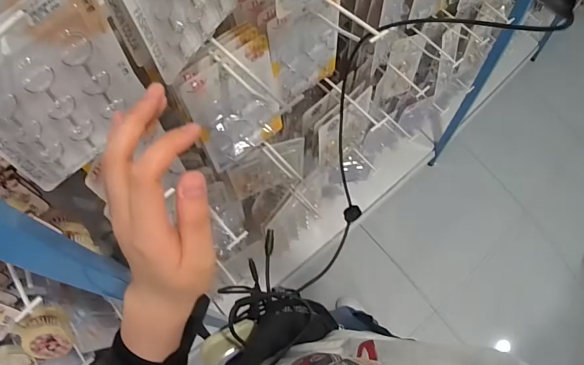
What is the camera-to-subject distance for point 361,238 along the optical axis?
1.434 m

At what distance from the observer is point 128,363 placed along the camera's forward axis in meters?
0.263

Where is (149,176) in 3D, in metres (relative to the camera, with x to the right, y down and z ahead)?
(-0.073, -0.004, 0.199)

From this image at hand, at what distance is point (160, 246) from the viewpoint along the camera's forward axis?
212 millimetres

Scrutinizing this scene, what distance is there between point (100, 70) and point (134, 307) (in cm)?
19.4

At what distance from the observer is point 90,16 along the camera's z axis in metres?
0.257

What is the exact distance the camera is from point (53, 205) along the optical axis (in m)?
0.515

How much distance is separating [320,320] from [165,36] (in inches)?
15.27

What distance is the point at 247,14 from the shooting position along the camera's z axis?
0.524 meters

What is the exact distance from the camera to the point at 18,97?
258mm

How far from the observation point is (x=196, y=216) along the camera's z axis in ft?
0.716

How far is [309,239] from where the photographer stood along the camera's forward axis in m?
1.284

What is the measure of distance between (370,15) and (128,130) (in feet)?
1.622

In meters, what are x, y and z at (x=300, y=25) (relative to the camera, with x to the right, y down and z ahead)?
(0.016, -0.227, 0.557)

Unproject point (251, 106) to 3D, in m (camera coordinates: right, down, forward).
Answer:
(-0.058, -0.112, 0.587)
